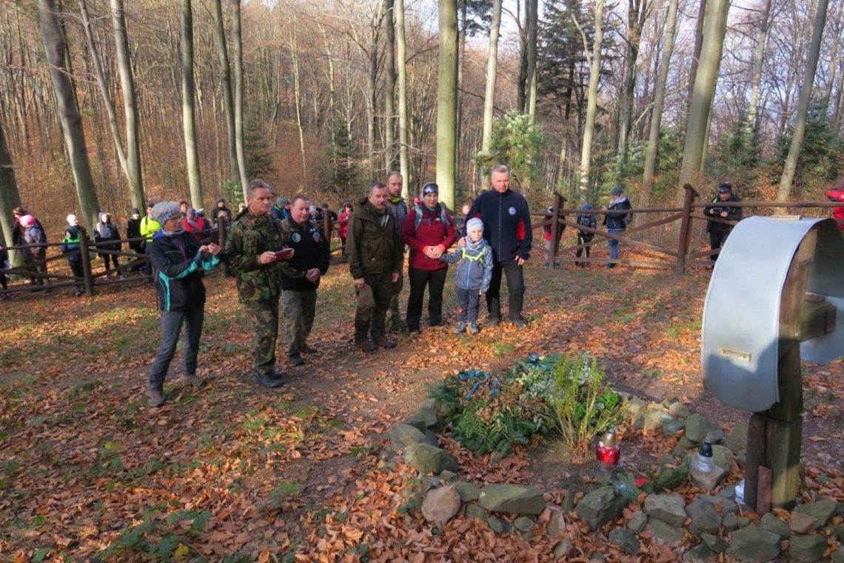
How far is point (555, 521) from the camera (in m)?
2.689
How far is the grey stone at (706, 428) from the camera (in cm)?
339.5
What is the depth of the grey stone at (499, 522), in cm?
272.7
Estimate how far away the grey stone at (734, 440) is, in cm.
323.6
